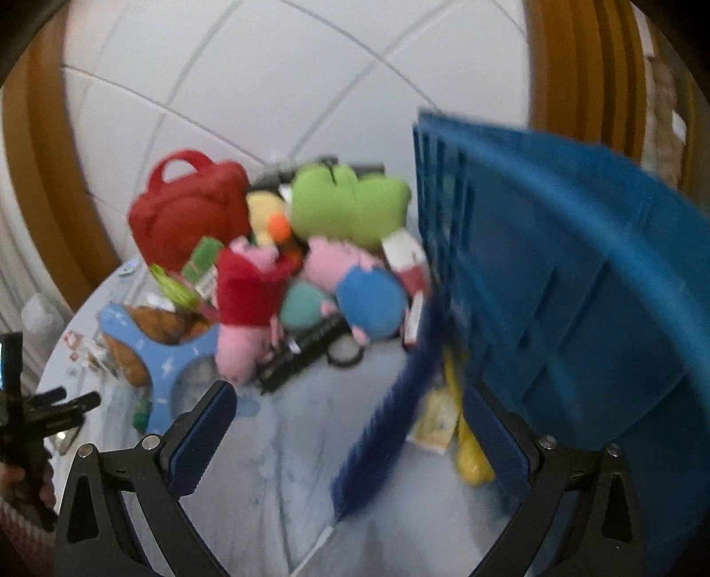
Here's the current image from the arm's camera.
[request] Depth of pixel x=187, y=447 from the viewer?
(A) 1.4 centimeters
(B) 3.0 centimeters
(C) 0.6 centimeters
(D) 6.4 centimeters
[reply] D
[request] Depth reading at pixel x=435, y=378?
(A) 32.3 centimeters
(B) 62.9 centimeters
[reply] A
[request] Which of these two is further from the camera: pixel x=293, y=288, pixel x=285, y=484?
(A) pixel x=285, y=484
(B) pixel x=293, y=288
[reply] B
